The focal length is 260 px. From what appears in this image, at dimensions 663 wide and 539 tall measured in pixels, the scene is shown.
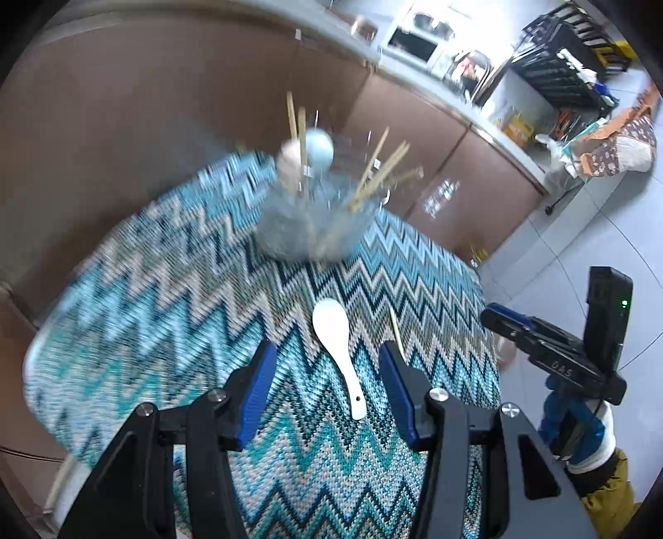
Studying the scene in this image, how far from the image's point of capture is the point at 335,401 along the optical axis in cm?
23.2

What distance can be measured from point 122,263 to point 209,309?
4.87 inches

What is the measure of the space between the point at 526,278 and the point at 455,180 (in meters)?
0.52

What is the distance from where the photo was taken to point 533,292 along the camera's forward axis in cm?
80.4

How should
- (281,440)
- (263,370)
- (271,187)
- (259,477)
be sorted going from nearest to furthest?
(263,370) → (259,477) → (281,440) → (271,187)

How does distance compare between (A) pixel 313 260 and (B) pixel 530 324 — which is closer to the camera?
(B) pixel 530 324

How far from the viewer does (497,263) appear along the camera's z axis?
979mm

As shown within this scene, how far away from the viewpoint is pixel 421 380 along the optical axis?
0.276 feet

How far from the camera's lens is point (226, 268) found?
27.9 cm

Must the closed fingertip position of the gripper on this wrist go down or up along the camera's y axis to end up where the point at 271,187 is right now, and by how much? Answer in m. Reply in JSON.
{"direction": "up", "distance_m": 0.135}

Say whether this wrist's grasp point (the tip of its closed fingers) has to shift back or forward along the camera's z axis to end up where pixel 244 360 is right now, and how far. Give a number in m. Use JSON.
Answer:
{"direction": "forward", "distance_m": 0.094}

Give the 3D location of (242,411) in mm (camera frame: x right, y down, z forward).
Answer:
(-27, 42, 70)

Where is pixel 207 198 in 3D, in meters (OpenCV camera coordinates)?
(-0.178, -0.119, 0.335)

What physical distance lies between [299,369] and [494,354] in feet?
1.14

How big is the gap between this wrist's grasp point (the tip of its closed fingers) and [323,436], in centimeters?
13.4

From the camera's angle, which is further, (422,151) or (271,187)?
(422,151)

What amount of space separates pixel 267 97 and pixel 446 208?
892 millimetres

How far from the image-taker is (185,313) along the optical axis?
8.88 inches

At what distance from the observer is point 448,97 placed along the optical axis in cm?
71.2

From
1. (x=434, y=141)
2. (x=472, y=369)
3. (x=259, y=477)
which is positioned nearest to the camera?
(x=259, y=477)

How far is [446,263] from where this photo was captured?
1.614ft

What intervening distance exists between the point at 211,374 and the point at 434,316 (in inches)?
12.64

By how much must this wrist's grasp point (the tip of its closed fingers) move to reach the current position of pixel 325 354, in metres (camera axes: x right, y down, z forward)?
(-0.002, 0.045, 0.133)

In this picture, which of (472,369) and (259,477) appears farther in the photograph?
(472,369)

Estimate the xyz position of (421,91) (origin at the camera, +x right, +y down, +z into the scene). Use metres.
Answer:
(0.362, -0.728, 0.739)

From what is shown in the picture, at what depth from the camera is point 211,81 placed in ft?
0.81

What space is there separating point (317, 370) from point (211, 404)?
189 millimetres
